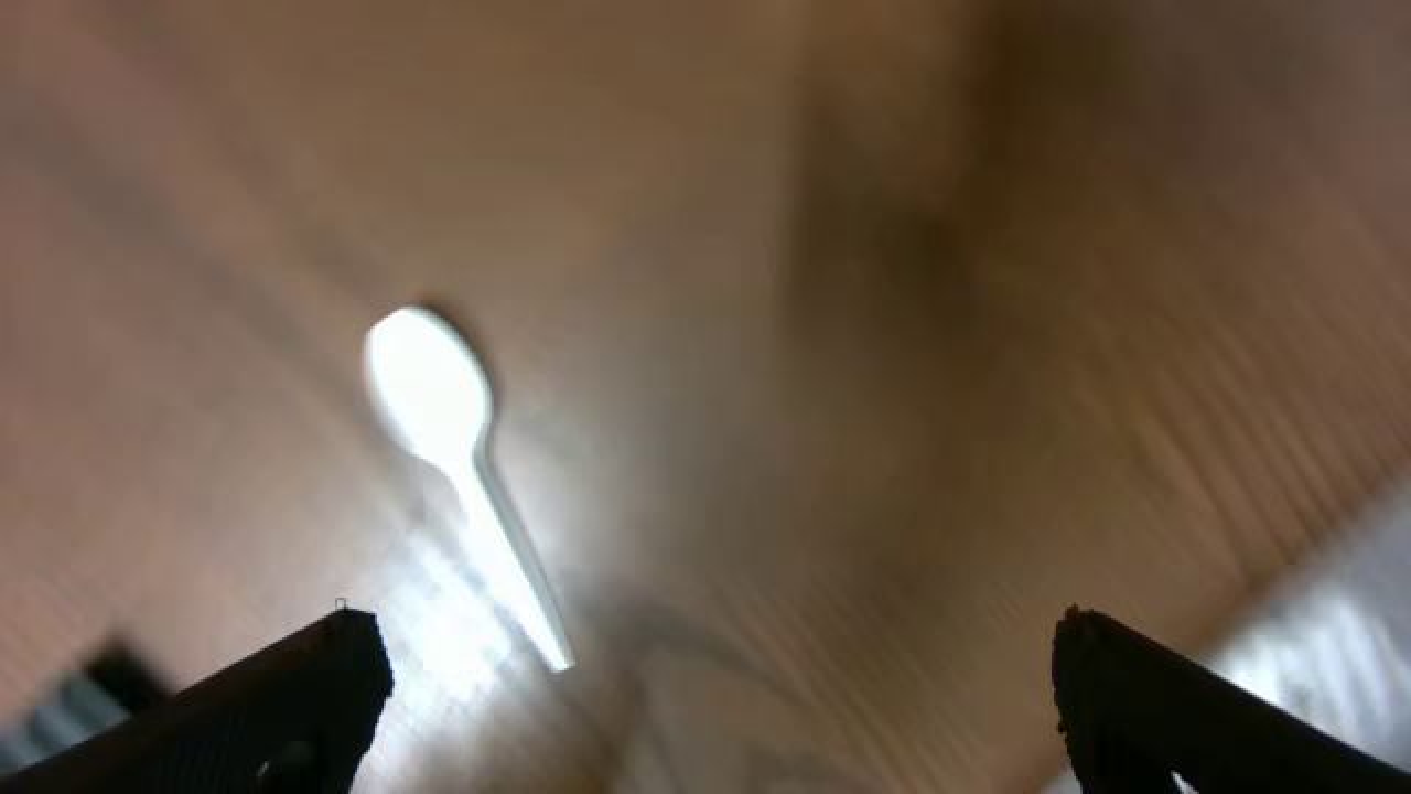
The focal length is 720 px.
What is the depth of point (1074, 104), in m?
0.305
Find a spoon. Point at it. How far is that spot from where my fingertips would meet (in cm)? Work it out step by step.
Where the fingertips would meet: pixel (703, 652), depth ~ 9.5 cm
Spoon: pixel (428, 387), depth ~ 29.4 cm
Ahead = object depth - fingertip depth = 29.4 - 9.5 = 19.9 cm
Right of the fingertips ~ -11.5 cm
Down from the fingertips ~ -3.9 cm
Total distance = sqrt(ahead**2 + right**2 + down**2) = sqrt(19.9**2 + (-11.5)**2 + (-3.9)**2) = 23.3 cm
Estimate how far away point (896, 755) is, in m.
0.327
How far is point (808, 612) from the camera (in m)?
0.319
